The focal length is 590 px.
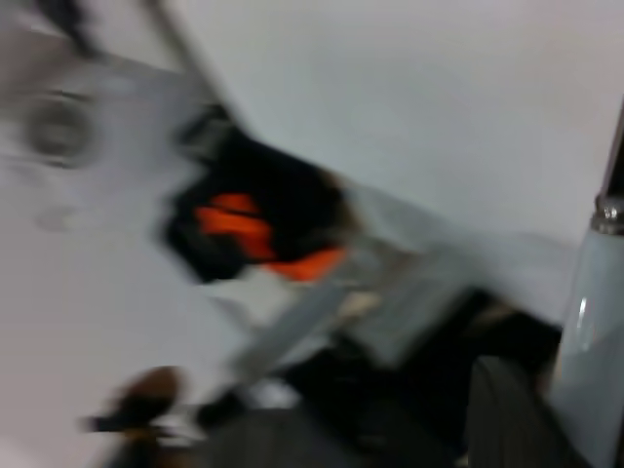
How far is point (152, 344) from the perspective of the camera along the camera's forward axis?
4.550 feet

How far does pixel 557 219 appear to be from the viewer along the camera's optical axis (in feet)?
1.263

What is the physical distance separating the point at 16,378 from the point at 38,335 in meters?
0.105

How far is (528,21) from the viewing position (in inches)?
11.83

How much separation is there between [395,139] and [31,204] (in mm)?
1328

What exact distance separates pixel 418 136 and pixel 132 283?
113.4cm

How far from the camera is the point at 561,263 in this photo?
0.414m

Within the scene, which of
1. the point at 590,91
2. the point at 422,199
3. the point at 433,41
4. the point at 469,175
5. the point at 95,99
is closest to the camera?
the point at 590,91

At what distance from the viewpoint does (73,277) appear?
1.461 m

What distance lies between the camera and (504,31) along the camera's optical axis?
31.7 centimetres

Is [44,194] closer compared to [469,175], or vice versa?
[469,175]

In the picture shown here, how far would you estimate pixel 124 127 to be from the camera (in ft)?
5.126

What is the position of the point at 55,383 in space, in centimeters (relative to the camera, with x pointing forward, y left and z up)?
(135.8, 57.1, -32.9)

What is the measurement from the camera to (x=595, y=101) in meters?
0.300

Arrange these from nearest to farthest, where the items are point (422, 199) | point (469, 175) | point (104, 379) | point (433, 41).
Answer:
point (433, 41), point (469, 175), point (422, 199), point (104, 379)

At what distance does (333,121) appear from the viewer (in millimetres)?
545

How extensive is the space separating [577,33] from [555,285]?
0.213 m

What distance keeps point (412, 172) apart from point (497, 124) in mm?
129

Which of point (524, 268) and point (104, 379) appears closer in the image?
point (524, 268)

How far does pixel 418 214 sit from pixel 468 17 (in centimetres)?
23.3

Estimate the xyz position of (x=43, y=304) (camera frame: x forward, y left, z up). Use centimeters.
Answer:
(143.3, 63.1, -15.8)

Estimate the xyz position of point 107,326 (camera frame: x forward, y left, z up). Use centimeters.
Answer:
(140.7, 46.9, -20.6)

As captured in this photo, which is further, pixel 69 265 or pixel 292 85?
pixel 69 265
